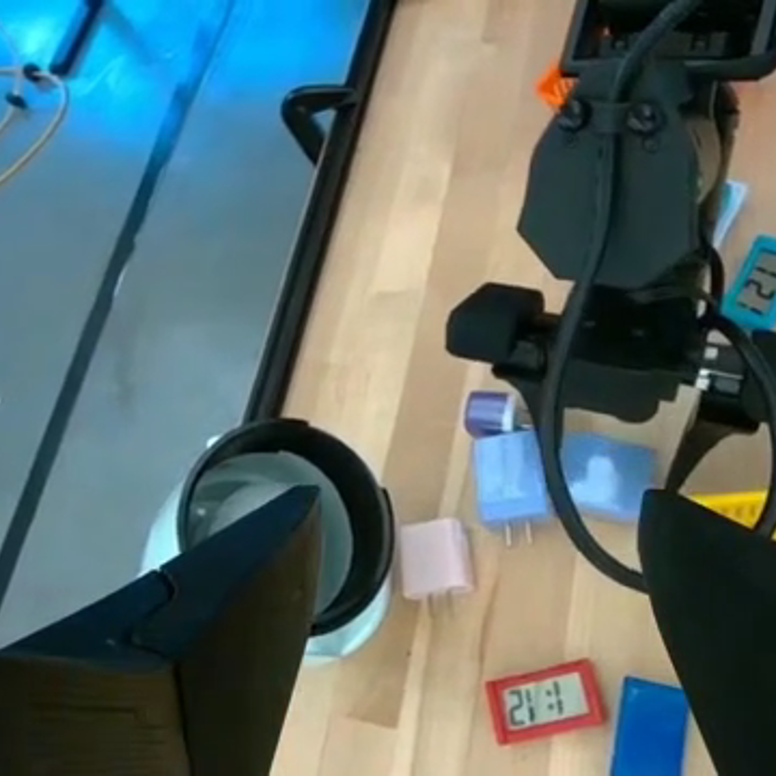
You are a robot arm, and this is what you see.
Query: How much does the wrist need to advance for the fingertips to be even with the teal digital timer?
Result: About 13.6 in.
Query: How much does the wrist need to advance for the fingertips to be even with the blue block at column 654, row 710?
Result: About 7.7 in.
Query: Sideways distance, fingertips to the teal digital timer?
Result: Right: 8.3 in.
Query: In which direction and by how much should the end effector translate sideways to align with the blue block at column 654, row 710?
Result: Right: 4.6 in.
